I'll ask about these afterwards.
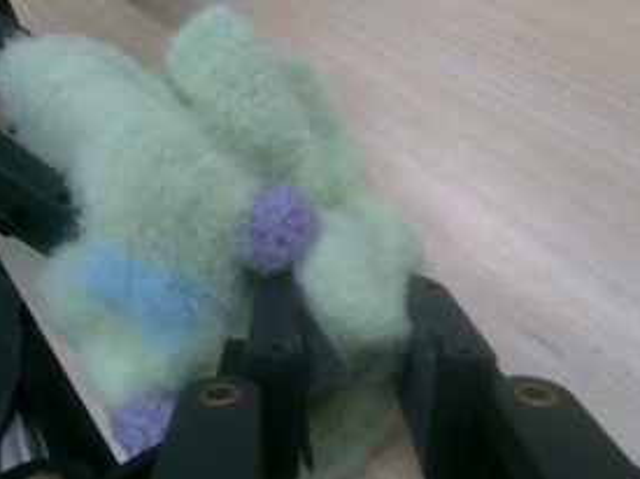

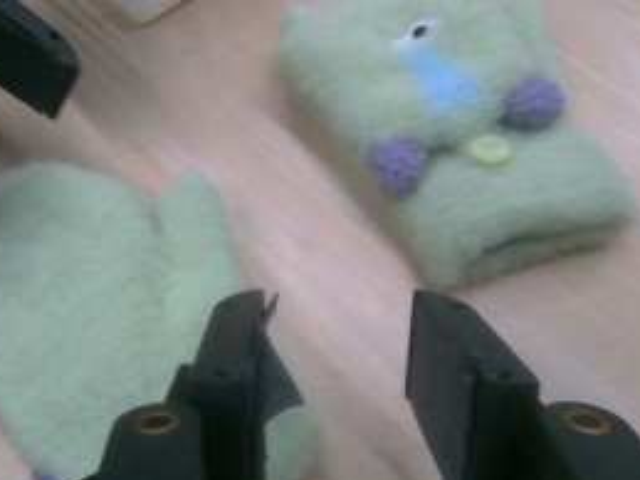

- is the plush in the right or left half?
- right
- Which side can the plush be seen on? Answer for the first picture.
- left
